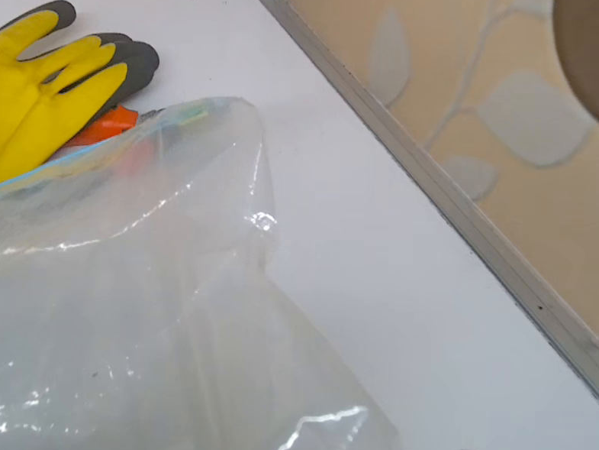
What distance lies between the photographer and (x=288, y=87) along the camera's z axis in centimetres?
38.4

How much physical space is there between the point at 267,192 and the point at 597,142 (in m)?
0.162

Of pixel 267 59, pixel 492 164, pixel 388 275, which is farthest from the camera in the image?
pixel 267 59

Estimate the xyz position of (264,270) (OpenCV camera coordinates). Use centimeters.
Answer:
(-2.0, 2.1, 27.3)

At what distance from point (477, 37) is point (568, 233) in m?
0.111

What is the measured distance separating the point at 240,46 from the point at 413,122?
140mm

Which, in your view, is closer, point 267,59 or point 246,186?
point 246,186

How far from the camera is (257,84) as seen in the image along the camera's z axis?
378 millimetres

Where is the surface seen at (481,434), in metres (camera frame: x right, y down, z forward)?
(0.075, 0.084, 0.253)

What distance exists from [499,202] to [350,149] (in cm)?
9.1

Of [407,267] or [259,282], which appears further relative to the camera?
[407,267]

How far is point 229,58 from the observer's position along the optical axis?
0.387m

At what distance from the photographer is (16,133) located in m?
0.259

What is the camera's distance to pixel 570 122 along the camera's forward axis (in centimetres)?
29.5

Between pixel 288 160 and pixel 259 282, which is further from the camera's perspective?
pixel 288 160

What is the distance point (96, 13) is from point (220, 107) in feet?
0.461

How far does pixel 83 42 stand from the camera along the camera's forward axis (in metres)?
0.310

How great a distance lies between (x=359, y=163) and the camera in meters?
0.353

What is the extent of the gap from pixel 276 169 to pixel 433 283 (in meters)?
0.107

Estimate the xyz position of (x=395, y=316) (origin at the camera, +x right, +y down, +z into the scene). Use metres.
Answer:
(0.045, 0.042, 0.280)

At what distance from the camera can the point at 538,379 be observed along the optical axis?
0.927 ft

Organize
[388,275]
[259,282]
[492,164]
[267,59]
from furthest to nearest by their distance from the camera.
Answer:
[267,59], [492,164], [388,275], [259,282]

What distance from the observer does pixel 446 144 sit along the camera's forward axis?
0.353m
